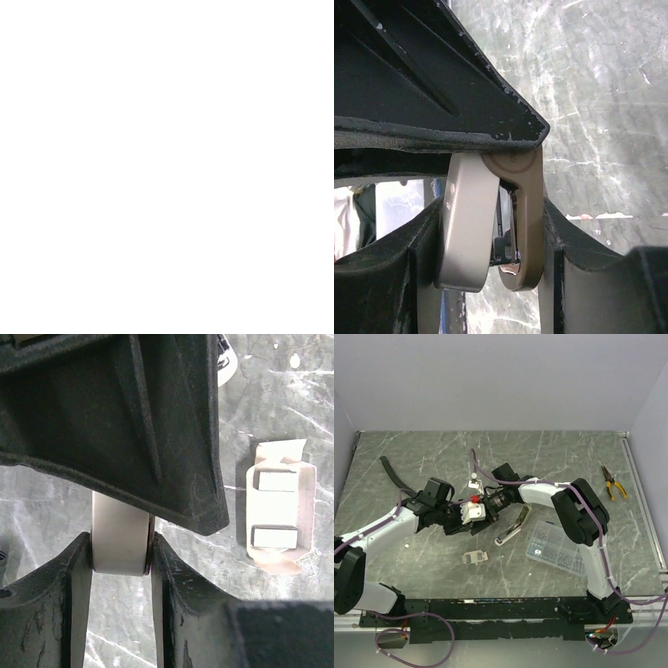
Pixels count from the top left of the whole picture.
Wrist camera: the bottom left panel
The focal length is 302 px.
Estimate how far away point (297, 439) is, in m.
0.18
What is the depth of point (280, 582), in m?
0.20
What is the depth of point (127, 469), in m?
0.10
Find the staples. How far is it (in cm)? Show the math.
Position in the image: (278, 480)
Edge pixels: (258, 480), (298, 481)
Span in pixels = sqrt((298 - 258)**2 + (481 - 480)**2) = 40 px
Actual span ~ 2.4 cm
Distance from the camera = focal length * actual span / span in pixels = 302 * 2.4 / 40 = 18.1 cm
